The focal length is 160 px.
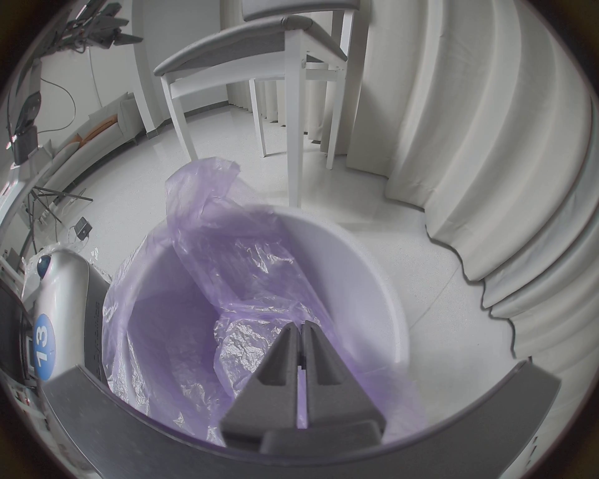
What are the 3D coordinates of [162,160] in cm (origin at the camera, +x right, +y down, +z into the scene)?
(-93.8, -54.2, 82.6)

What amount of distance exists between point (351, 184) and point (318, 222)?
52.4 cm

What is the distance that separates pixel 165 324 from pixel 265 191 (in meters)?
0.510

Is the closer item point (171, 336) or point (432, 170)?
point (171, 336)

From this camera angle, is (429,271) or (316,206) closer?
(429,271)

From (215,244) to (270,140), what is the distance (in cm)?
95.2

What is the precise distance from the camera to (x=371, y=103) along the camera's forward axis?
0.414 meters

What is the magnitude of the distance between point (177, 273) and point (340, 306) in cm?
17.4

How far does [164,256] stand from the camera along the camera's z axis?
0.128 metres

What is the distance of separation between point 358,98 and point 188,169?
591 mm

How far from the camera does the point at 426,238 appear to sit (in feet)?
1.432

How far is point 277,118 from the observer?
3.560 ft

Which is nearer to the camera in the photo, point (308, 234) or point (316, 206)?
point (308, 234)

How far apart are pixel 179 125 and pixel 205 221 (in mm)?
409

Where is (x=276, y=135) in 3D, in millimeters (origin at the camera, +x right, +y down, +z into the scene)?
(-146, -670, 920)

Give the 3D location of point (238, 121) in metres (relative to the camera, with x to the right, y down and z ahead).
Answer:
(-0.572, -1.110, 1.244)

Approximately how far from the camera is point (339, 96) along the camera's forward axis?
424 mm

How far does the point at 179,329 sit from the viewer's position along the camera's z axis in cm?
13.8

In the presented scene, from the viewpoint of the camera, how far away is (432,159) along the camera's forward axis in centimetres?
36.6

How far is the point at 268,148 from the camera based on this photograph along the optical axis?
788 mm

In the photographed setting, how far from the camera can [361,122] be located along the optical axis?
47.8cm

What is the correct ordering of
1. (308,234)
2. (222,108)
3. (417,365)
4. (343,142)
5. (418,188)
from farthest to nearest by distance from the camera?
(222,108)
(343,142)
(418,188)
(417,365)
(308,234)

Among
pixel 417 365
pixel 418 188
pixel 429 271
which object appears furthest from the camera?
pixel 418 188
